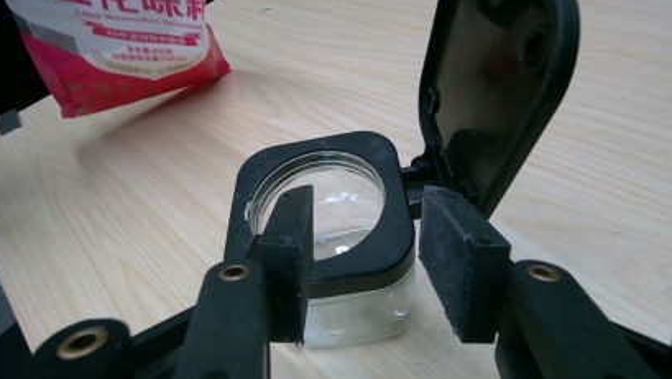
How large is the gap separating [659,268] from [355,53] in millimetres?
298

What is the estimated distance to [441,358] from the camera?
6.93 inches

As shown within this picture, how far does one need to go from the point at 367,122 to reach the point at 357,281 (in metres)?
0.194

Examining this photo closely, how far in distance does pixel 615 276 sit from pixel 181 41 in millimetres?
347

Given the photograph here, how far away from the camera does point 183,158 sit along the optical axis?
30.9cm

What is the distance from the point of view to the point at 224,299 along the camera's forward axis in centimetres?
6.2

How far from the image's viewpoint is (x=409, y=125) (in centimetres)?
28.5

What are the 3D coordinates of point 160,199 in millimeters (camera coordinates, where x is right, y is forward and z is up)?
(-139, 282, -8)

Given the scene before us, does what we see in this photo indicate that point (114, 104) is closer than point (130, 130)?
Yes

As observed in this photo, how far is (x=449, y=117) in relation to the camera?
0.422 ft

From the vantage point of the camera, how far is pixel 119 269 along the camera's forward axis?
245 millimetres

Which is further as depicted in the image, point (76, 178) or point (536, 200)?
point (76, 178)

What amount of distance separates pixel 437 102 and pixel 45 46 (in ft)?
0.952

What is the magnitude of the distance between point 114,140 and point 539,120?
0.376m

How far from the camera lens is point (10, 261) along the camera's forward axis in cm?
26.9

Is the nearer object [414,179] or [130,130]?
[414,179]

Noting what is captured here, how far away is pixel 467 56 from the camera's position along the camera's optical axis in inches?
4.33

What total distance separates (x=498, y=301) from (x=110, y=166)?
34.4cm

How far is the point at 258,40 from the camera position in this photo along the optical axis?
42.1cm

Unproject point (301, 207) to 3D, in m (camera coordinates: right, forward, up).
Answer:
(-0.009, 0.090, -0.005)

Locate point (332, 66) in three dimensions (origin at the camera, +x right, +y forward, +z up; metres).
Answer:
(-0.003, 0.359, 0.124)

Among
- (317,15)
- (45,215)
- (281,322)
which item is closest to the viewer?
(281,322)

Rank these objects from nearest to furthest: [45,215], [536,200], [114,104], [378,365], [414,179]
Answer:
[414,179] → [378,365] → [536,200] → [45,215] → [114,104]
